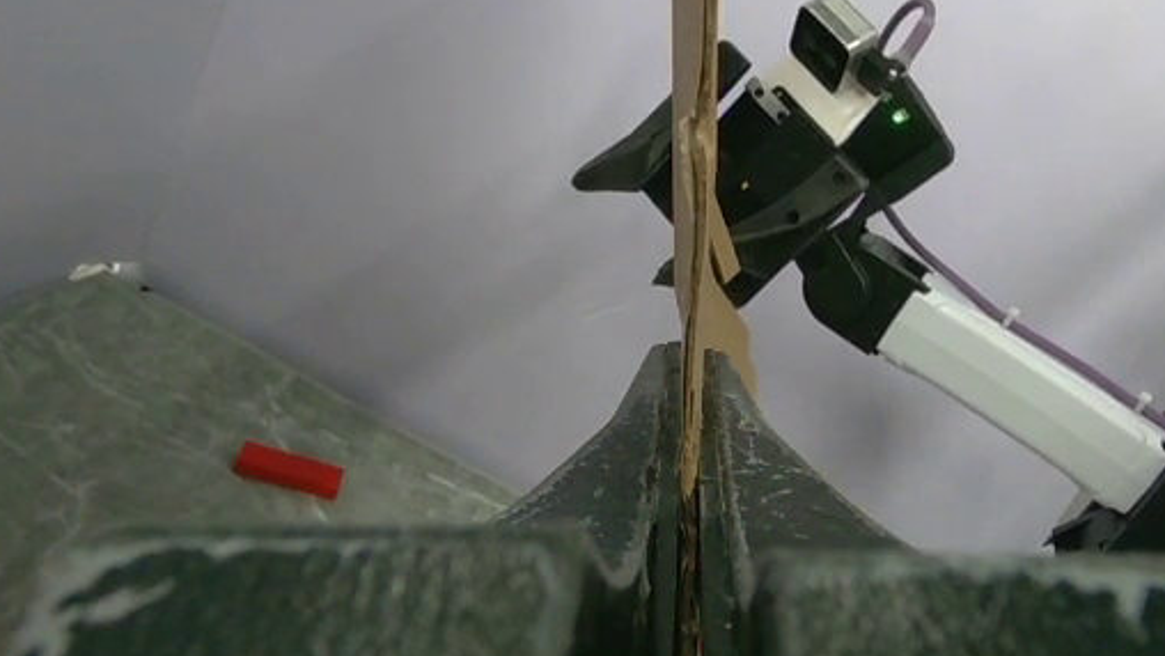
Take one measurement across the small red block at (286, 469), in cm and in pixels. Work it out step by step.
Actual size ≈ 8.8 cm
Edge pixels: (236, 456), (340, 484)
Size in pixels = √((340 - 236)² + (484 - 456)²) = 108 px
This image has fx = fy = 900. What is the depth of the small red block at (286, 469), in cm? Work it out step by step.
Distance = focal length × actual size / size in pixels = 900 × 8.8 / 108 = 73.3 cm
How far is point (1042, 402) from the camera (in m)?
0.544
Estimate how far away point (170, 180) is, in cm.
93.1
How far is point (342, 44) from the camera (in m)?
0.868
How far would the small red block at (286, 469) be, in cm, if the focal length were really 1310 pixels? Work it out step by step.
Distance = focal length × actual size / size in pixels = 1310 × 8.8 / 108 = 106.7 cm
